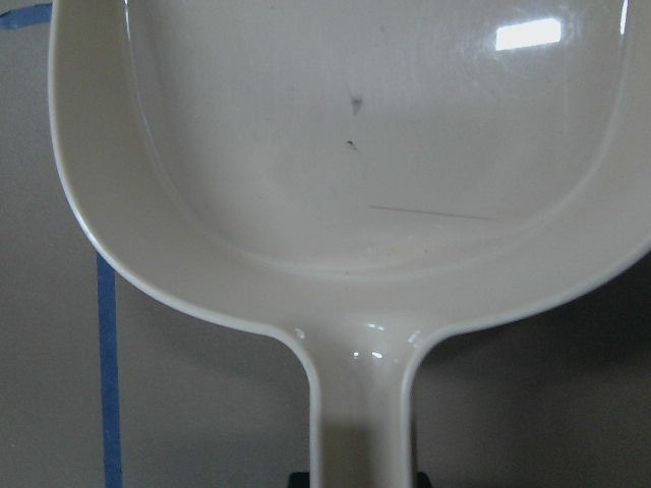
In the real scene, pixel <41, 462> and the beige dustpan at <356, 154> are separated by 229 mm, point to point.
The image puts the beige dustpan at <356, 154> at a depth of 197 mm.
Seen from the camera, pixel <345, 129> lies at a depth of 198 mm.
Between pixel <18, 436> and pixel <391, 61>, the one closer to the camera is pixel <391, 61>.
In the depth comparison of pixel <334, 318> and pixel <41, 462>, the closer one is pixel <334, 318>.
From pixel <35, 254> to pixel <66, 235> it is 22 mm.
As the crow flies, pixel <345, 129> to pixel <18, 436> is 234 mm.
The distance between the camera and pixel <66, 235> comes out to 240 mm.
